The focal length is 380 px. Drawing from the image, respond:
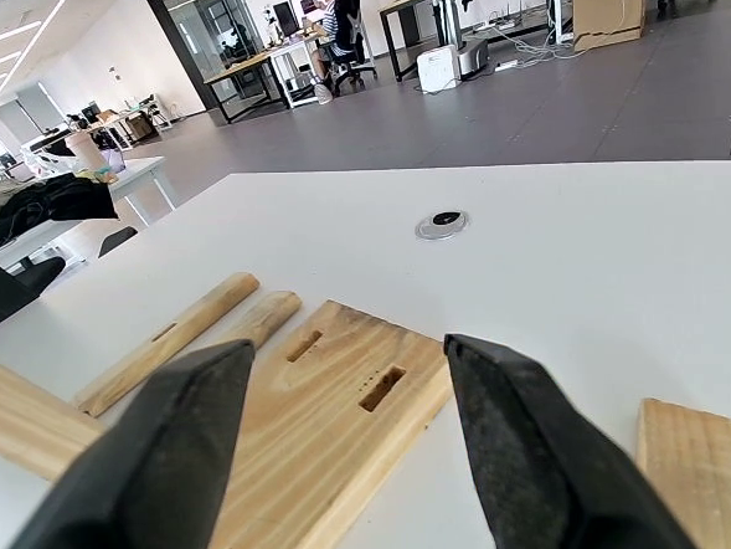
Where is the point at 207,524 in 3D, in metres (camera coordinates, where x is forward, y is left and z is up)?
(0.068, 0.030, -0.048)

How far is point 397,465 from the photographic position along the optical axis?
0.20 m

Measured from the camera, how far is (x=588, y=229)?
298mm

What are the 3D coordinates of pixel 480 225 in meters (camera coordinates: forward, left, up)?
(0.357, -0.107, 0.045)

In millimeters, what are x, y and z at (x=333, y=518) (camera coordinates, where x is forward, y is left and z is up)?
(170, 15, -116)

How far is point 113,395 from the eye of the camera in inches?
13.22

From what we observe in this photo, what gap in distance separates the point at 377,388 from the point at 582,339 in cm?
12.7

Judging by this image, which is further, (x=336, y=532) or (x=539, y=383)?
(x=336, y=532)

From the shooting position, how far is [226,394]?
0.266 feet

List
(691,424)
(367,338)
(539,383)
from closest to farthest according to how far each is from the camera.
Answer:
1. (539,383)
2. (691,424)
3. (367,338)

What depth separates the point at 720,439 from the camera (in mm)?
149

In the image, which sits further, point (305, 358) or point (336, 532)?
point (305, 358)

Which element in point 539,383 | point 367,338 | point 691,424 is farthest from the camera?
point 367,338

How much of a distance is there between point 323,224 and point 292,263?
0.258 ft

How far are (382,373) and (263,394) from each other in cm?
8.3

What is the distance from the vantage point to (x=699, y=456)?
0.15 metres

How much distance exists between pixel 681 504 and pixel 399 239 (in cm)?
29.9

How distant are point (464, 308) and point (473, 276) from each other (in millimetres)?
38

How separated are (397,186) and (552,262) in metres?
0.24

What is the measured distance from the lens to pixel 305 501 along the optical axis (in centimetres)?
17.6

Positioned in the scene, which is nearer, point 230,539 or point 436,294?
point 230,539

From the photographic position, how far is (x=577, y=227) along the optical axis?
30.4 centimetres

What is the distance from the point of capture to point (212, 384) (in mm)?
75
